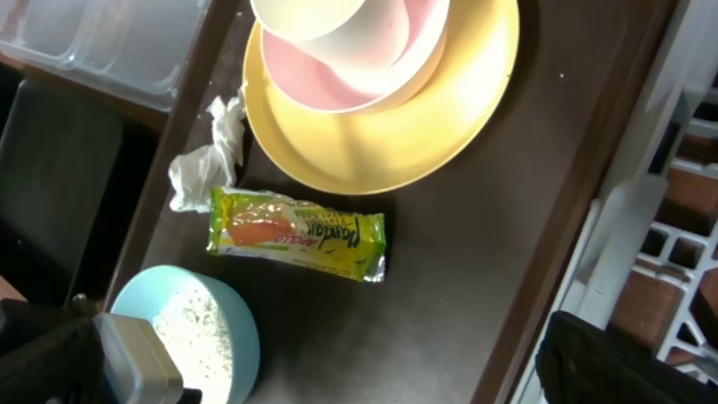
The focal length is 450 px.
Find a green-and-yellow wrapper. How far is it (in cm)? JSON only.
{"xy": [269, 226], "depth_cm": 31.3}
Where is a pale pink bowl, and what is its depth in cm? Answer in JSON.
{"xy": [327, 90], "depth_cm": 29.3}
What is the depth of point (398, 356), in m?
0.268
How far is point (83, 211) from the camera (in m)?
0.426
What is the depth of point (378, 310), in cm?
27.8
